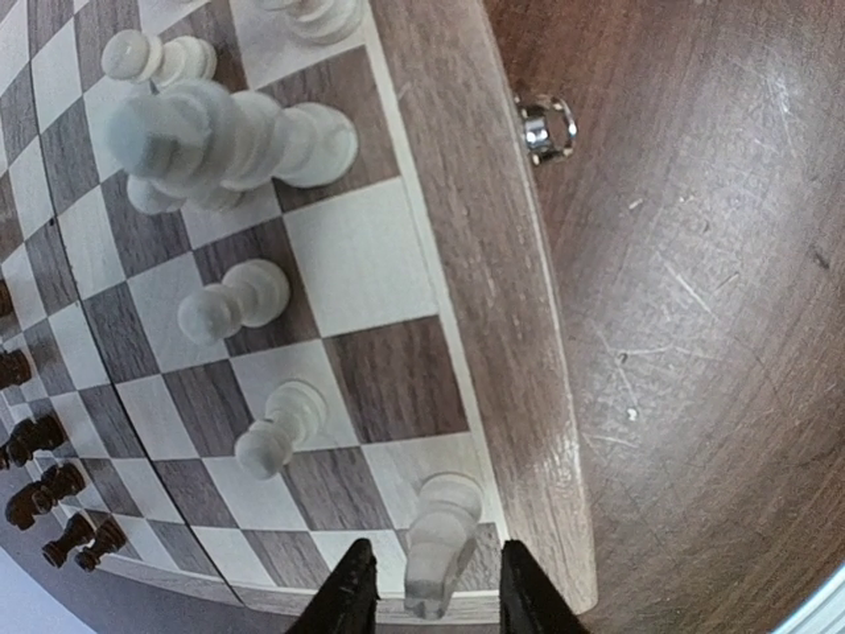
Right now, the square wooden chessboard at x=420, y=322 is 55 mm from the gripper tips.
Measured from the fingertips, the small cream-white pawn at x=136, y=56 is 128 mm away.
